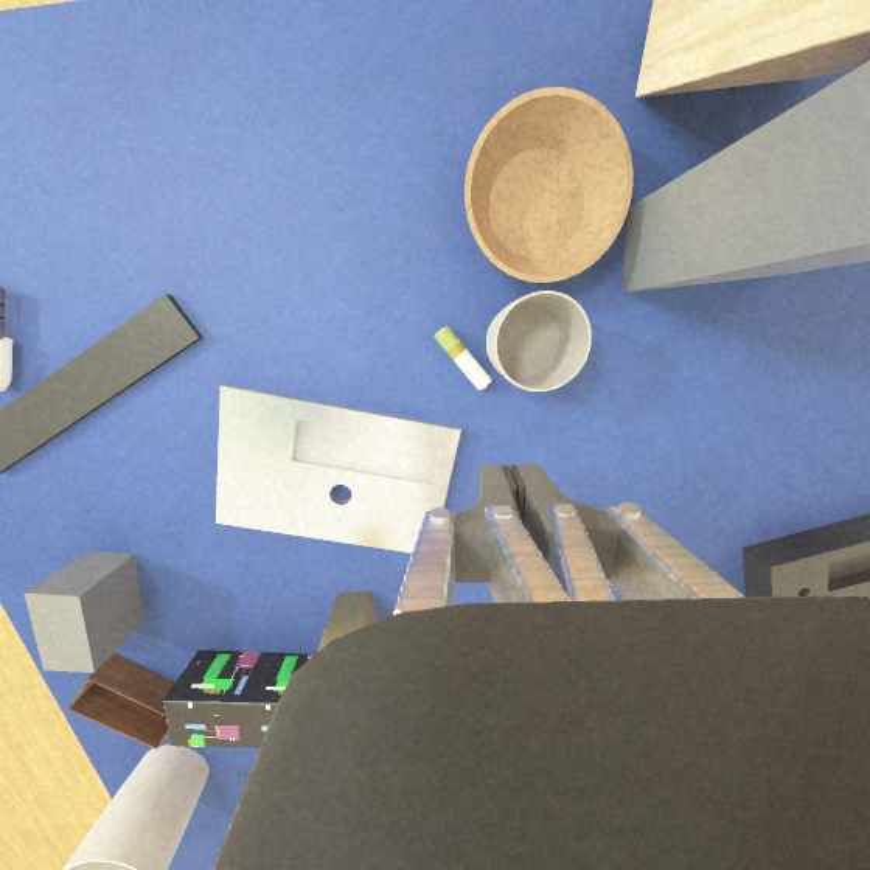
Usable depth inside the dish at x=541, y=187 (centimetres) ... 2.0 cm
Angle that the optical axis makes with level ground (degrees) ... 74°
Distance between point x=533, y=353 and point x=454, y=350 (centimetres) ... 5.0 cm
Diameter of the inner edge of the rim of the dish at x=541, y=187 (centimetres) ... 7.9 cm
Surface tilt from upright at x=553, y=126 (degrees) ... 36°
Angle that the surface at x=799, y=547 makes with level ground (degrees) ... 90°
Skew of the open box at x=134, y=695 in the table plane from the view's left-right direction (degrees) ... 39°
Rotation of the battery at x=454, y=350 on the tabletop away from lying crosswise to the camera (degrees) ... 49°
